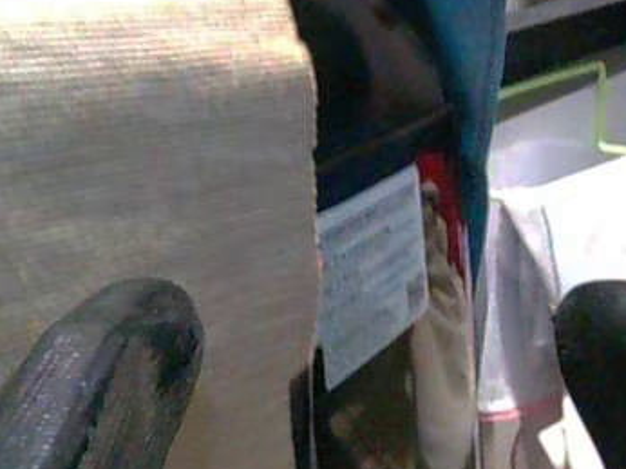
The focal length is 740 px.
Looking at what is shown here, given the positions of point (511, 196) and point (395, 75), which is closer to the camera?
point (395, 75)

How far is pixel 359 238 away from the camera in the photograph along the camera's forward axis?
20.4 centimetres

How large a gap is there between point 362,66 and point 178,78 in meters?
0.073

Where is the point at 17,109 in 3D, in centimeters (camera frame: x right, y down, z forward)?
(-4.8, -2.0, 11.9)

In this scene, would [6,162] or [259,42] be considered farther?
[259,42]

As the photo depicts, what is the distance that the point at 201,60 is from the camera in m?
0.141

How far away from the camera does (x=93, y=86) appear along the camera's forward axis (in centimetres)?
12.7

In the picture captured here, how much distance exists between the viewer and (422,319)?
24.5cm

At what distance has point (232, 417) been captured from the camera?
16.3 cm

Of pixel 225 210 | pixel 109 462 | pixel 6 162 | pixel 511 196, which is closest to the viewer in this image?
pixel 109 462

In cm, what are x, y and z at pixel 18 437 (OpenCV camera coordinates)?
(-2.5, 1.7, 6.2)

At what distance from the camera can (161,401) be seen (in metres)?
0.089

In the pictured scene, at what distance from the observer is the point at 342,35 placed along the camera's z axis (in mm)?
192

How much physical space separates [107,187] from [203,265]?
2.7 cm

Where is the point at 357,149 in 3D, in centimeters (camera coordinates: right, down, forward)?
(1.2, -2.3, 19.7)

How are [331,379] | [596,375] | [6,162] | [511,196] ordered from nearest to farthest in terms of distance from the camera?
1. [596,375]
2. [6,162]
3. [331,379]
4. [511,196]

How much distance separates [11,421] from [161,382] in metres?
0.026

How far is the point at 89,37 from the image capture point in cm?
12.9

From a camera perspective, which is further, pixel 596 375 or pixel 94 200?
pixel 94 200

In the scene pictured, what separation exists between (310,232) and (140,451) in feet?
0.300

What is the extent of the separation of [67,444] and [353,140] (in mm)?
143

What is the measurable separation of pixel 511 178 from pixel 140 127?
523mm

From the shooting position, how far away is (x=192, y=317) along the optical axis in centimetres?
9.9
